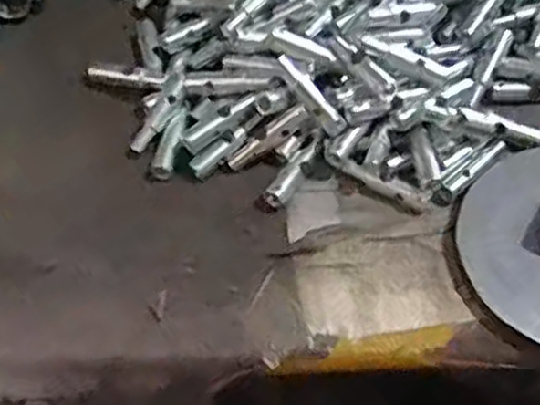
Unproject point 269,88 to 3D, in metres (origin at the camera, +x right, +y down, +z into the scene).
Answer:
(0.000, -0.061, 0.399)

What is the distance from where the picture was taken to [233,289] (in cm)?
36.7

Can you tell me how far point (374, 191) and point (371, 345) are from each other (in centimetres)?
9.1

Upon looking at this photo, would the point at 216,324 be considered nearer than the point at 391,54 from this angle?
Yes

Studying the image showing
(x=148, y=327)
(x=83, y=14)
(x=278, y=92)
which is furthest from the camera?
(x=83, y=14)

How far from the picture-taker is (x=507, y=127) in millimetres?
414

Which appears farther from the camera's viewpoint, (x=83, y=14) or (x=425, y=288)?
(x=83, y=14)

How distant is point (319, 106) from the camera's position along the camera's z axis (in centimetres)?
39.8

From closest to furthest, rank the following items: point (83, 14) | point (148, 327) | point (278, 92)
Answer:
point (148, 327) → point (278, 92) → point (83, 14)

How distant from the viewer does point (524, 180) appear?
15.81 inches

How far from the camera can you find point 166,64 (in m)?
0.448

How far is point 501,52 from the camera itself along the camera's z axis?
1.401ft

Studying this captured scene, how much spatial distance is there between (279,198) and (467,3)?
0.541 feet

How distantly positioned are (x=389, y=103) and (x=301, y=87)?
4.8 centimetres

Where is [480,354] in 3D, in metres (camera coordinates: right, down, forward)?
(0.104, 0.075, 0.351)

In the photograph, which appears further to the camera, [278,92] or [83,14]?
[83,14]

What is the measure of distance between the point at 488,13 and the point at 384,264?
164mm

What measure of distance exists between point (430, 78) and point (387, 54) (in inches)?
1.08

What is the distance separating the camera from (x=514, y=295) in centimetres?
35.3

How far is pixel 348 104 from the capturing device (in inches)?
15.62

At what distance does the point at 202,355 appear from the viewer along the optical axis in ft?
1.141

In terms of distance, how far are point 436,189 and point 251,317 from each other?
0.399 feet

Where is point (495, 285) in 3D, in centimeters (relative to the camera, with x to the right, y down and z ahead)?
(11.2, 4.1, 35.5)
